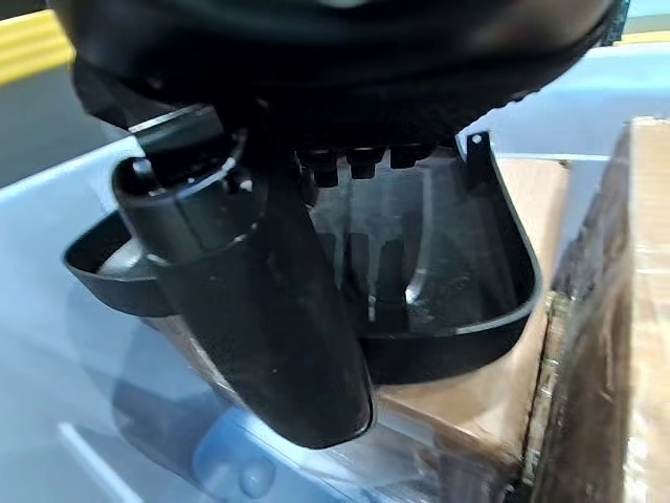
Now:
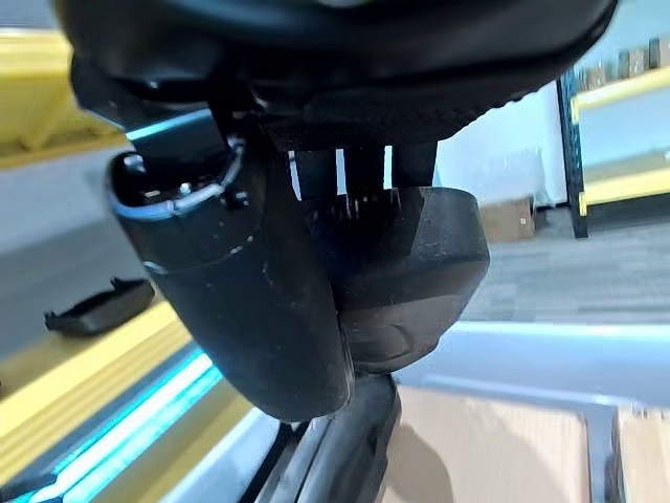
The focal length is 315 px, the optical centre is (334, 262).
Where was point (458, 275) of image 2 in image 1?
moved
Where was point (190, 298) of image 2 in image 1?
on the gripper
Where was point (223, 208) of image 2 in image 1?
on the gripper
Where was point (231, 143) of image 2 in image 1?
on the gripper
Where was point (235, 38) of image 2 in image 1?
on the gripper
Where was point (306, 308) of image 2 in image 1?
on the gripper
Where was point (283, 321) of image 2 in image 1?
on the gripper
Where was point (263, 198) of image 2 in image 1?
on the gripper
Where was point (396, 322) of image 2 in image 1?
moved
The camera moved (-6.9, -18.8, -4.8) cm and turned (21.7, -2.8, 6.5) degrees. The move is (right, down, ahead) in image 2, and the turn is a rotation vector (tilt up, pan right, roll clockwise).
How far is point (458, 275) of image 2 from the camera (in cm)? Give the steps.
In image 1: it moved, so can't triangulate
Depth by eye ≈ 9.5 cm
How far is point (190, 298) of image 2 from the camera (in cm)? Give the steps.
In image 1: it moves with the camera, so can't triangulate
Depth by eye ≈ 6.6 cm
